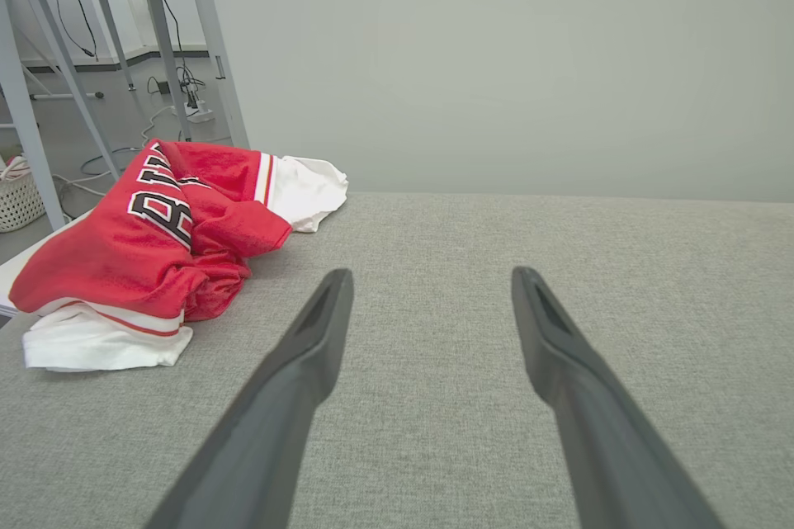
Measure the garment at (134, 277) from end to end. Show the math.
Real size ≈ 24.4 cm
Opposite edges: (40, 366), (267, 154)
Size in the image = √((267 − 40)² + (366 − 154)²) = 311 px
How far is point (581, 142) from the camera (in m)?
0.629
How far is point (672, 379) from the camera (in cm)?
24.4
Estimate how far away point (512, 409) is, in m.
0.231
